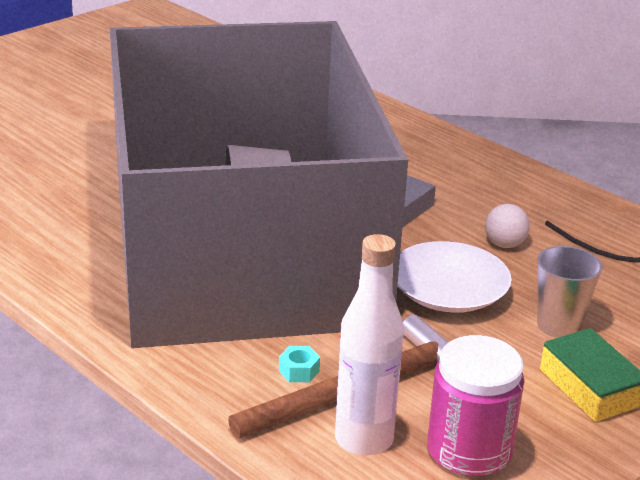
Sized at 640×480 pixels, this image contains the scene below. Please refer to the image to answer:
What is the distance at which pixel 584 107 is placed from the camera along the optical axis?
12.770 feet

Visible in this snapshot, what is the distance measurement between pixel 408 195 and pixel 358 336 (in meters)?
0.49

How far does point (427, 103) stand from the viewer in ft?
12.79

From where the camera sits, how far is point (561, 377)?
1.28 m

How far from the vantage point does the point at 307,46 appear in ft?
5.23

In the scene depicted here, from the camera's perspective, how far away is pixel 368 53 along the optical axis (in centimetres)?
381.0

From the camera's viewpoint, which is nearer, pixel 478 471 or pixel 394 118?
pixel 478 471

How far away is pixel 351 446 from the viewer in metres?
1.19

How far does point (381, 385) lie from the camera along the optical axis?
1.14 meters

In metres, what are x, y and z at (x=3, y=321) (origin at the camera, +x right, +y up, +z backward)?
(-0.757, -0.195, -2.840)

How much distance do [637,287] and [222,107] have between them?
597mm

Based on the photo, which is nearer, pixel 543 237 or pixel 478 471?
pixel 478 471

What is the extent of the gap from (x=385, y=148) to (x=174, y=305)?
0.955 ft

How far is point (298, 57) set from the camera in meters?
1.60

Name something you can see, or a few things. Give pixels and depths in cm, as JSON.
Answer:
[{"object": "sponge", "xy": [592, 374], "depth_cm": 124.9}, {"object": "bottle", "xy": [370, 355], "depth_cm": 112.1}]

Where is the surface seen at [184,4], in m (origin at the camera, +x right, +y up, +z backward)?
(-0.426, 0.741, -3.737)

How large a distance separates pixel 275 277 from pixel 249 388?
126mm
